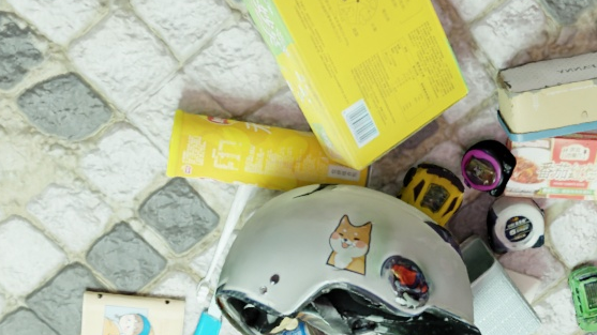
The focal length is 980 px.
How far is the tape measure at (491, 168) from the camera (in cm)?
110.1
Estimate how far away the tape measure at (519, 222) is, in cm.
115.4
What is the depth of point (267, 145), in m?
1.017
